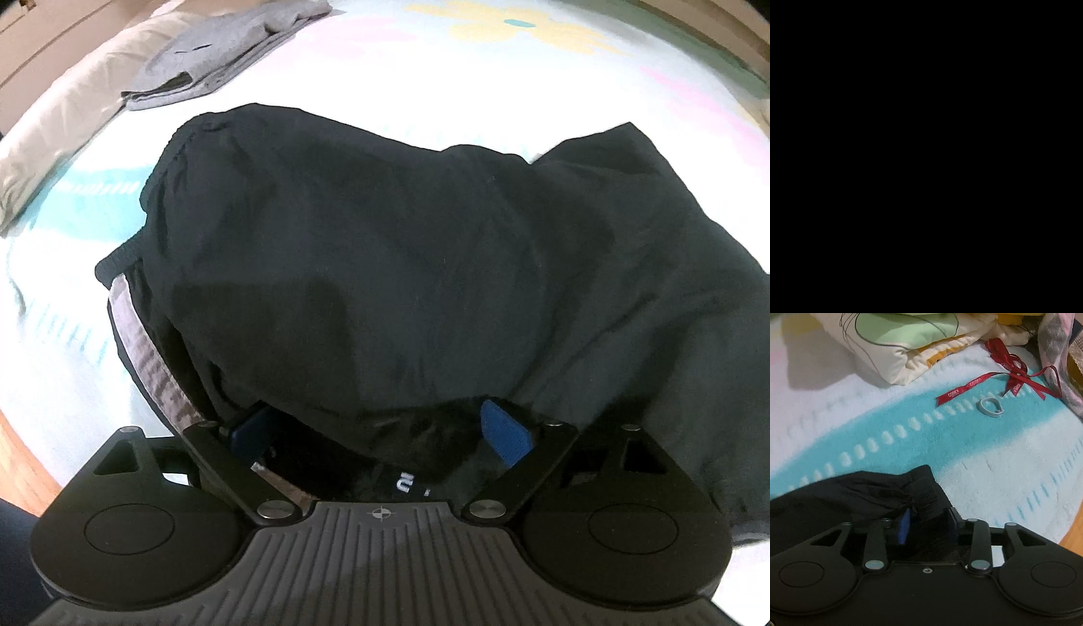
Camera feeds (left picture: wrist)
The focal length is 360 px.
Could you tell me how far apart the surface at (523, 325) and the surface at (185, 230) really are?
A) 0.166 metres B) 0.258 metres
A) 0.166 metres

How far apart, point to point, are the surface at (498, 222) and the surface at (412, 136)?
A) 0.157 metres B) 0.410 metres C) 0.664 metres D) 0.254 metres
A) 0.157 metres

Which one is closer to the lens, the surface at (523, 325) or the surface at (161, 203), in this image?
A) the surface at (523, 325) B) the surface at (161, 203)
A) the surface at (523, 325)

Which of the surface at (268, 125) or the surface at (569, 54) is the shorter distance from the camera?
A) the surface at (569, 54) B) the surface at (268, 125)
B) the surface at (268, 125)

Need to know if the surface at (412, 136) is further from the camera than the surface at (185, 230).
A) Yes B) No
A) Yes

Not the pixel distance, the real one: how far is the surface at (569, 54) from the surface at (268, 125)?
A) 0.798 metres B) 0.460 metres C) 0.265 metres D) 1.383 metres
B) 0.460 metres

